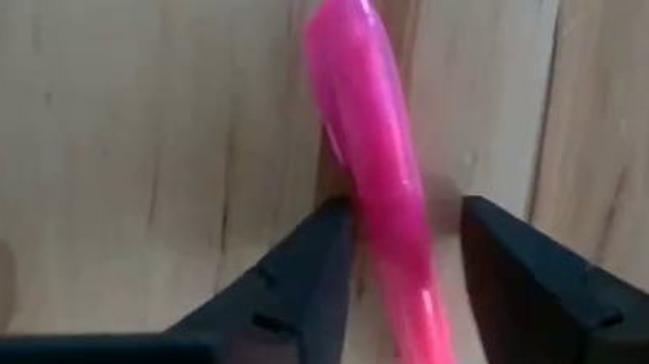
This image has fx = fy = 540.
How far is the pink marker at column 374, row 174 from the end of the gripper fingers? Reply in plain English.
Distance from the fingertips to the pink marker at column 374, row 174: 0.022 m.
